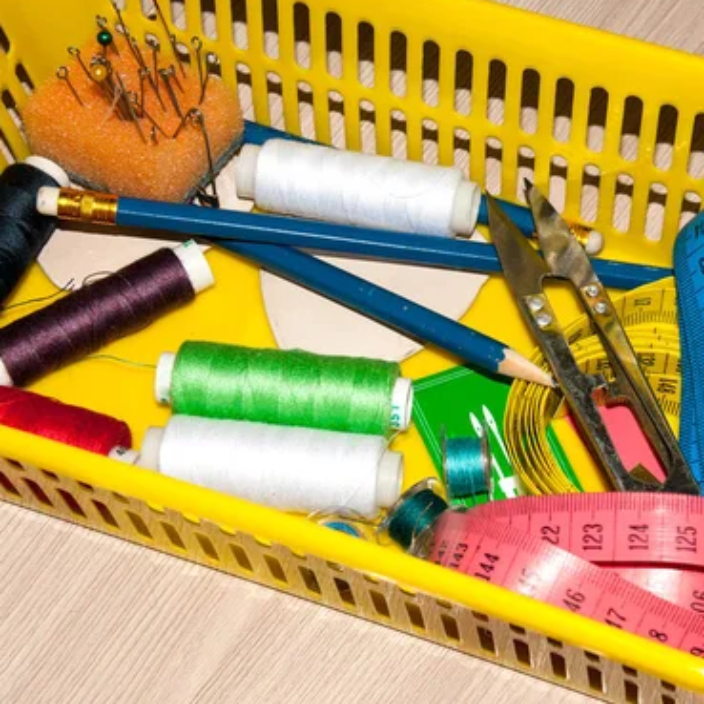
**Question:** Distance of the green thread spool seen at [285, 388] from the lens?
**Answer:** 63.6 centimeters.

**Question:** Guess how far the point at [94, 6] is from the lens.
**Answer:** 68.7 centimeters.

**Question:** please estimate depth for the purple thread spool seen at [92, 317]
**Answer:** 64.7 centimeters.

**Question:** What's the camera's distance to the pink tape measure seen at [628, 565]?
**Answer:** 59.0 centimeters.

**Question:** How far is the spool of thread seen at [277, 464] from where the picture was taken?
**Answer:** 62.7 centimeters.

**Question:** What's the 3D distance the blue pencil seen at [344, 241] to the purple thread spool seen at [92, 317]?
**Answer:** 6.8 centimeters.

**Question:** Where along the depth axis is the blue pencil seen at [344, 241], counting from the camera?
**Answer:** 65.3 centimeters.

